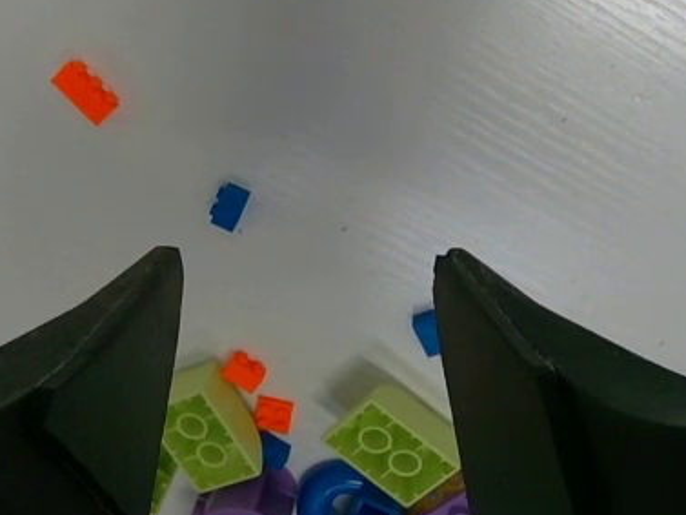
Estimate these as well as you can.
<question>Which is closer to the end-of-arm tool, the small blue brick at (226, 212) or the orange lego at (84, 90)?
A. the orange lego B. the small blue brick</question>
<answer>B</answer>
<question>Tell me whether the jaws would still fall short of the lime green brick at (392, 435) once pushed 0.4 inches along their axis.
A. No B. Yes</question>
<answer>B</answer>
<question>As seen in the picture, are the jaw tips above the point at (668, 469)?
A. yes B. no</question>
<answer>A</answer>
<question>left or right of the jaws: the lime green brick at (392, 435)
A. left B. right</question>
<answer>B</answer>
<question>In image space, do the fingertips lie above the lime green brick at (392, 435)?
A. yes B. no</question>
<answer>A</answer>
